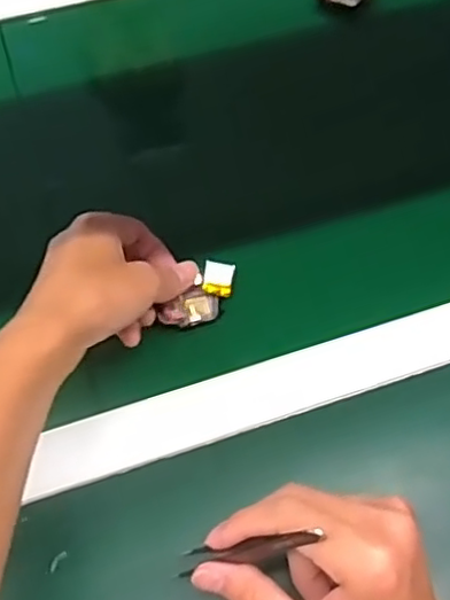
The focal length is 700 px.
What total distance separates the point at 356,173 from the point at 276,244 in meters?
0.101

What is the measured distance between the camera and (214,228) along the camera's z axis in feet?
2.232

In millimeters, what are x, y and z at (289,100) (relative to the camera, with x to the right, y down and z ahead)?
(62, -183, 646)

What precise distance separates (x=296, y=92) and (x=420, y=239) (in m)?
0.177

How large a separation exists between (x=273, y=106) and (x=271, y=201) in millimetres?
87

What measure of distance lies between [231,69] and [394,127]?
0.168m

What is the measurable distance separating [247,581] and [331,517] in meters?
0.058

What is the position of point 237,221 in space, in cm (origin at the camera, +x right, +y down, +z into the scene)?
(1.4, -7.4, 67.5)

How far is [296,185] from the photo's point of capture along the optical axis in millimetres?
652

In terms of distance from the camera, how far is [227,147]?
67.0 centimetres

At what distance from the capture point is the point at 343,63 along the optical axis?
24.58 inches

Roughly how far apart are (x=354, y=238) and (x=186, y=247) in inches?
6.56

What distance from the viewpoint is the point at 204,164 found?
2.227 ft

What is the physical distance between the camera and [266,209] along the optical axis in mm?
665

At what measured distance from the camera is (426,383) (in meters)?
0.439

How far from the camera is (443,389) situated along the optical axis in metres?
0.436

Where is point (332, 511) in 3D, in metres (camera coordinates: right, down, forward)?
(0.051, 0.098, 0.320)

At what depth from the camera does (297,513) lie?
0.317 meters
